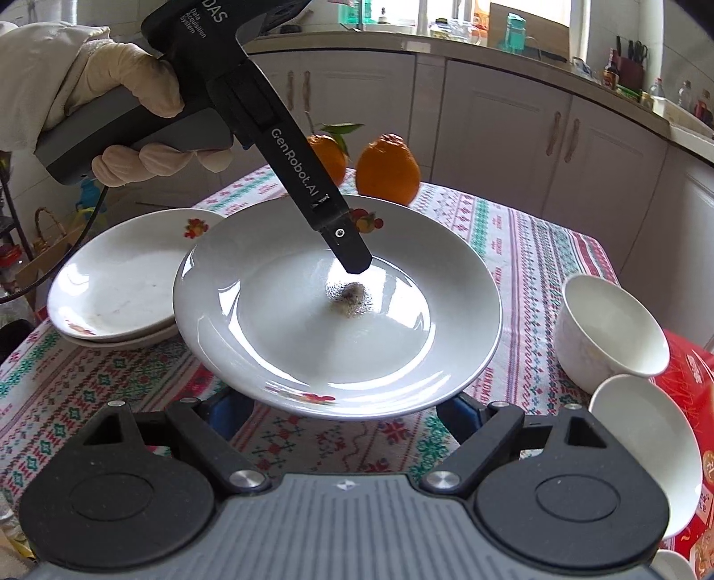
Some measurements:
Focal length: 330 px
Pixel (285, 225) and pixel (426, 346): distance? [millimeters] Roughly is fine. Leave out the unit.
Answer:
112
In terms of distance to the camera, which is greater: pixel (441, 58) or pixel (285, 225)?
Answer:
pixel (441, 58)
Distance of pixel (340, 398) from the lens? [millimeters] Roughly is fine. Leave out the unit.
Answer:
135
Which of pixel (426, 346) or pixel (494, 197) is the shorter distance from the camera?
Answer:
pixel (426, 346)
